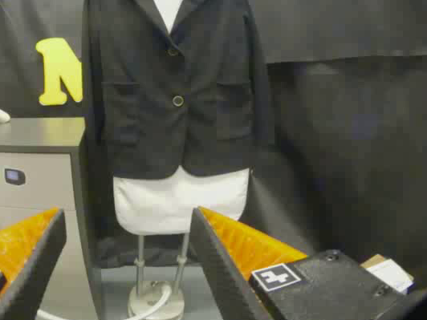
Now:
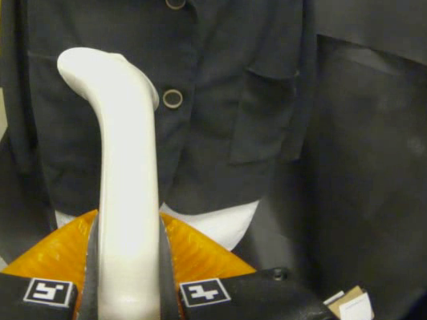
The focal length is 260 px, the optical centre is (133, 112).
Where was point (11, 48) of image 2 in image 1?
[89, 83]
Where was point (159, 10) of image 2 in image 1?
[165, 57]
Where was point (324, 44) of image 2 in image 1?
[291, 68]
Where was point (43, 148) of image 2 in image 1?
[110, 133]
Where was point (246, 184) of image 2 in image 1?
[232, 153]
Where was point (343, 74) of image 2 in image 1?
[308, 85]
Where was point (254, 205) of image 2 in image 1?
[245, 172]
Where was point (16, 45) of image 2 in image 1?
[92, 81]
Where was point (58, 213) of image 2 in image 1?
[117, 178]
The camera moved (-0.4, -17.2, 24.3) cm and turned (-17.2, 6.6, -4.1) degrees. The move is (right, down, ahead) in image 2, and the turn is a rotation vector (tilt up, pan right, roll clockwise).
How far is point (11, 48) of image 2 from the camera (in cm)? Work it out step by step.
In image 1: (89, 83)
Lens distortion: too large to triangulate
Depth by eye ≈ 28.4 cm
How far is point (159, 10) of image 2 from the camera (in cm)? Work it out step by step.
In image 1: (165, 57)
Lens distortion: too large to triangulate
Depth by eye ≈ 25.7 cm
